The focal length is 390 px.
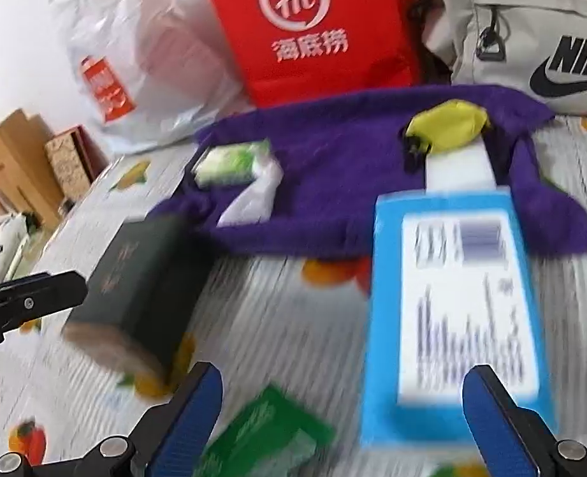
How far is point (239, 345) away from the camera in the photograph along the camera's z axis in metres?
0.28

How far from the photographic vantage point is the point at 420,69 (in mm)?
441

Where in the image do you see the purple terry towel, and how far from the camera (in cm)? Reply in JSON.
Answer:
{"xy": [348, 164], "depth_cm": 38.1}

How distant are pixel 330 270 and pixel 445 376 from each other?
0.15m

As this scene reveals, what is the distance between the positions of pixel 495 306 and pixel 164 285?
8.83 inches

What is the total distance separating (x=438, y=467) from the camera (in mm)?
174

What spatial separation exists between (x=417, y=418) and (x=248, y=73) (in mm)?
478

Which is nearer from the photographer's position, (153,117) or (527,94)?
(527,94)

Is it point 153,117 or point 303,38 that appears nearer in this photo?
point 303,38

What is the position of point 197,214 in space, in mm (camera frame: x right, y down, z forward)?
(-97, -24, 386)

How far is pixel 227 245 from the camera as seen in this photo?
32.5cm

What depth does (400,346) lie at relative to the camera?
6.86 inches

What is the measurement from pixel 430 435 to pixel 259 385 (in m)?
0.14

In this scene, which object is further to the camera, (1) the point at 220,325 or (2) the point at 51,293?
(1) the point at 220,325

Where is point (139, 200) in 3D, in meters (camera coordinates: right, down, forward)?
(-0.200, -0.051, 0.482)

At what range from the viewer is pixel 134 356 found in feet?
0.81

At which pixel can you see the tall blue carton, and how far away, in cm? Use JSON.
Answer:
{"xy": [453, 316], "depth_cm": 17.5}

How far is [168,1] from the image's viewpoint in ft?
1.47

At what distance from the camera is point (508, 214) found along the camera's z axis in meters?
0.21
